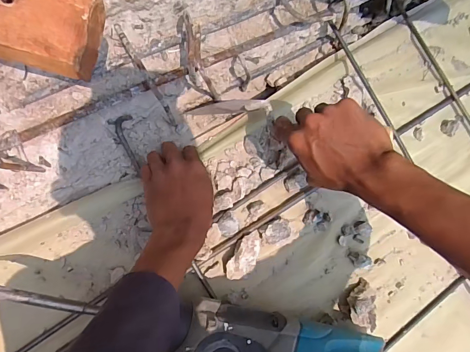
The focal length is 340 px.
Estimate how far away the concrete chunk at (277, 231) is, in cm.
46.1
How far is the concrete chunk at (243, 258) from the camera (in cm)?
44.8
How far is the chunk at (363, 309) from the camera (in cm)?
46.4
